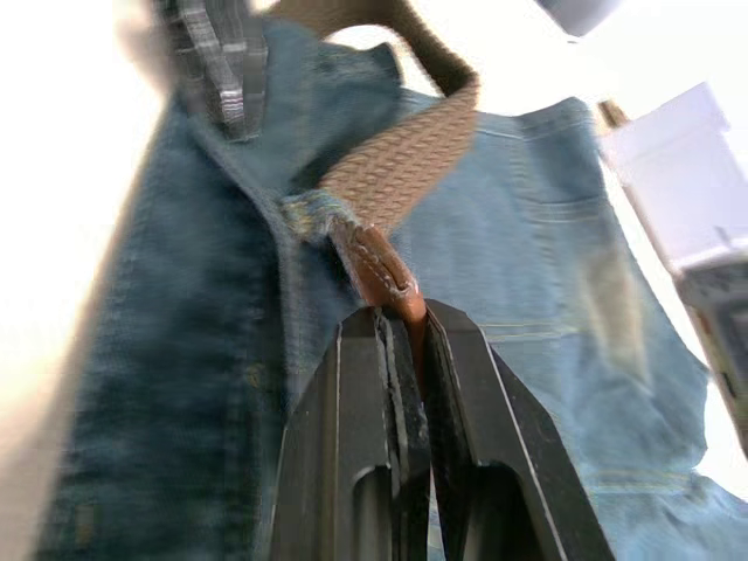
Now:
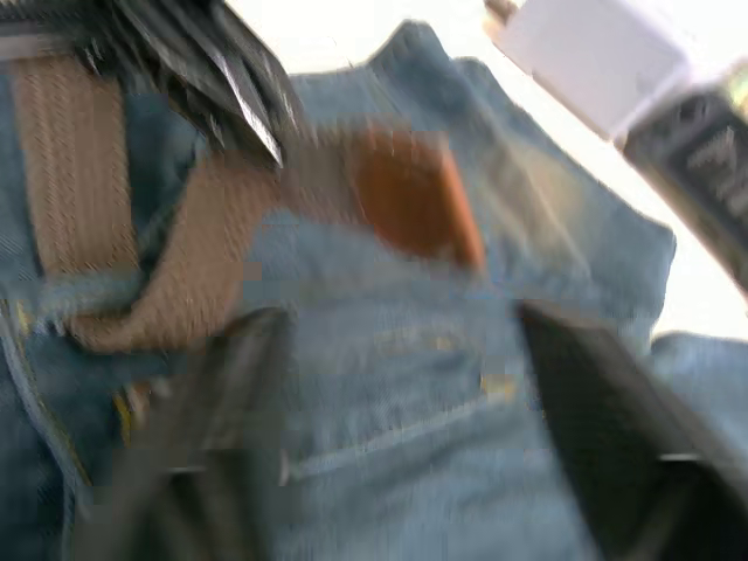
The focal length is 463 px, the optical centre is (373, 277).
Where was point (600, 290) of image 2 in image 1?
[657, 414]
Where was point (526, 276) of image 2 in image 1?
[602, 377]
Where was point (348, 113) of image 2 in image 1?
[493, 162]
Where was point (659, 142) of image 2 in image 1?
[717, 290]
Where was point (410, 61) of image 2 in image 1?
[560, 137]
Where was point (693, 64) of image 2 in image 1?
out of view
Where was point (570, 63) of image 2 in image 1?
[664, 187]
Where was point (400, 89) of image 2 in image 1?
[537, 156]
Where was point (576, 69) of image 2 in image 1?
[667, 194]
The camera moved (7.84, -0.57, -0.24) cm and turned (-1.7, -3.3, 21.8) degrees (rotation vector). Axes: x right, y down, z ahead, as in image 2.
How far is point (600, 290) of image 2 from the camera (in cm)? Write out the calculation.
Match in image 1: (657, 414)
Lens distortion: small
With the camera's turn undone = (657, 414) rotated by (1.7, 3.3, -21.8) degrees = (723, 281)
Disparity in x = 723 − 600 = 123 px
Pixels from centre = 723 − 373 = 350 px
Depth = (focal length × move right − pixels from centre × move ahead) / disparity = (463 × 7.84 − 350 × (-0.24)) / 123 = (3629.92 − (-84)) / 123 = 3713.92 / 123 = 30.2 cm
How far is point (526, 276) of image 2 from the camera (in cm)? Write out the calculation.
Match in image 1: (602, 377)
Lens distortion: small
With the camera's turn undone = (602, 377) rotated by (1.7, 3.3, -21.8) degrees = (654, 266)
Disparity in x = 654 − 526 = 128 px
Pixels from centre = 654 − 373 = 281 px
Depth = (focal length × move right − pixels from centre × move ahead) / disparity = (463 × 7.84 − 281 × (-0.24)) / 128 = (3629.92 − (-67.44)) / 128 = 3697.36 / 128 = 28.9 cm
